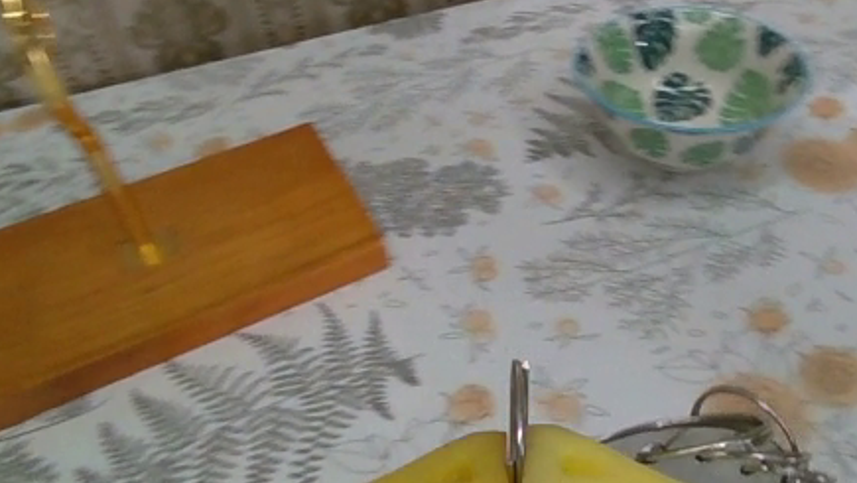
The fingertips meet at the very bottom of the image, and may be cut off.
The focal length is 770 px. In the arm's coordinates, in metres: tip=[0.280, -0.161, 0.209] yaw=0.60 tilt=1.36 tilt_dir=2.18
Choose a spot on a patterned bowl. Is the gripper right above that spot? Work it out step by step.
Patterned bowl: at (690, 81)
Going straight down, the gripper lands: below the picture
Offset right in the picture ≈ 0.100 m
Offset up in the picture ≈ 0.351 m
Picture right, in the arm's axes = (cos(yaw), sin(yaw)) = (cos(0.60), sin(0.60)) = (0.825, 0.565)
Picture up, in the arm's axes = (-sin(yaw), cos(yaw)) = (-0.565, 0.825)
Move = offset right · picture right + offset up · picture up = 0.100 · (0.825, 0.565) + 0.351 · (-0.565, 0.825) = (-0.116, 0.346) m
New position = tip + move = (0.280, -0.161) + (-0.116, 0.346) = (0.164, 0.185) m
Length of the move = √((-0.116)² + 0.346²) = 0.365 m
Lined up (within 0.02 m)? 0.365 ≥ 0.02, so no
